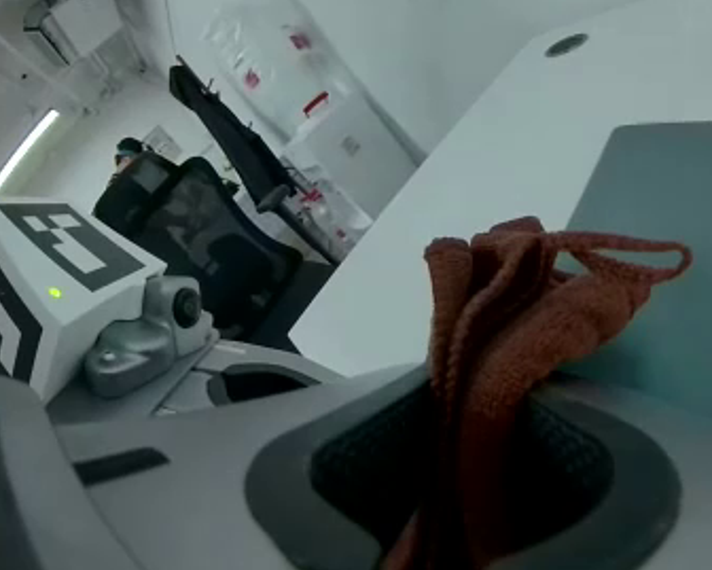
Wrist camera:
What's the distance to the rust-red knitted cloth near (494, 312) from the camera position? -> 8.8cm.
Work out how far point (219, 119) is from the rust-red knitted cloth near (494, 312). -> 232.8cm.
I want to know how far point (208, 113) is from point (607, 193). -> 235.1cm.
Find the distance between point (185, 193) and point (543, 299). -> 134.6cm.
Give me the range from the camera to point (543, 299). -> 8.3cm.
what depth is point (185, 193) at -> 119.1cm.
Could you check which is nearer to the camera, point (219, 119) or point (607, 193)? -> Point (607, 193).
How far does the camera sit from point (208, 113)? -> 193.9cm.
